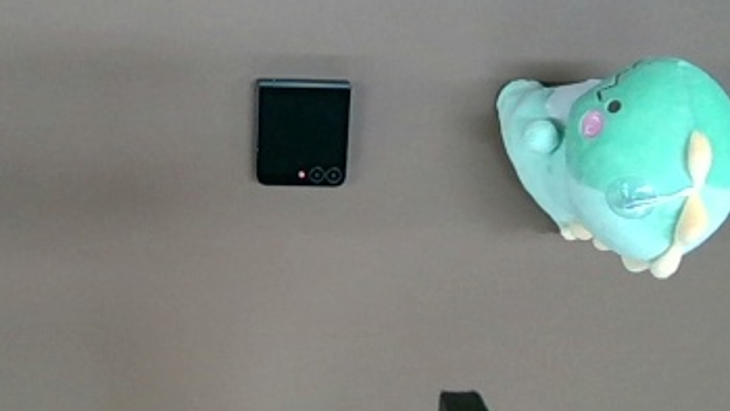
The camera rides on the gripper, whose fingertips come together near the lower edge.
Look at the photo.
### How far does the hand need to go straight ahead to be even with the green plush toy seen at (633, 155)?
~30.1 centimetres

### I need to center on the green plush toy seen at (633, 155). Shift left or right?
right

